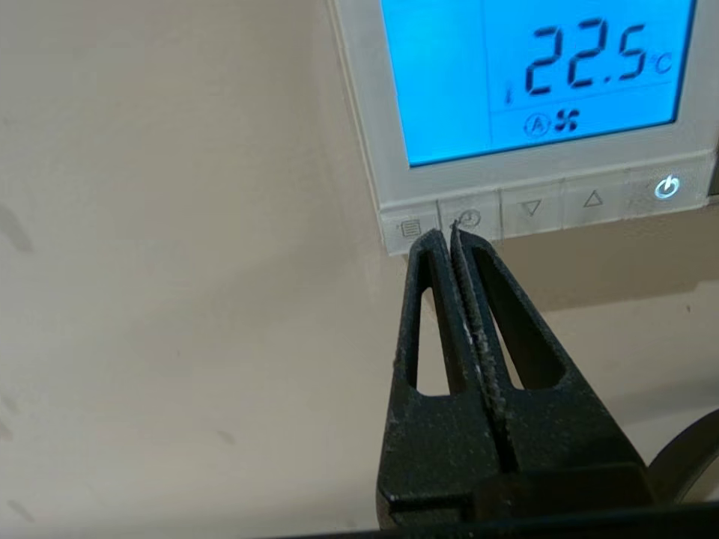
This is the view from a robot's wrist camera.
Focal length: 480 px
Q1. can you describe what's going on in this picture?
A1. a black two-fingered gripper is held up close to a pale thermostat mounted on a beige wall. the thermostat has a lit blue screen with a row of buttons under it. the wall has a few faint smudges and shadows on it.

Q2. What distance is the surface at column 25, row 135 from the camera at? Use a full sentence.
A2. Looking through the camera, the surface at column 25, row 135 is about 5.3 inches away.

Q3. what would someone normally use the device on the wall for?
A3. controlling the room's heating or cooling

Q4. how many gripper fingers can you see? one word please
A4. two

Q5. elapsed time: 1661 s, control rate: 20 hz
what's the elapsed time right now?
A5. 1661 s

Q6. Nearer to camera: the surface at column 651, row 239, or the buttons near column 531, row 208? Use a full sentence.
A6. Depth-wise, of the surface at column 651, row 239 and the buttons near column 531, row 208, the nearer is the buttons near column 531, row 208.

